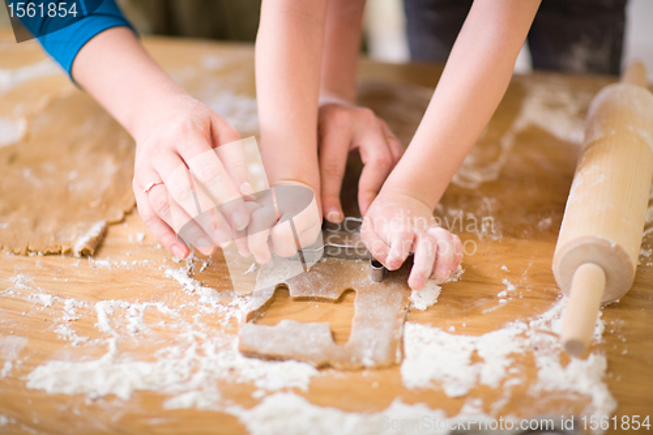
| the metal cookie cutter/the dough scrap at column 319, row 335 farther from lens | the metal cookie cutter |
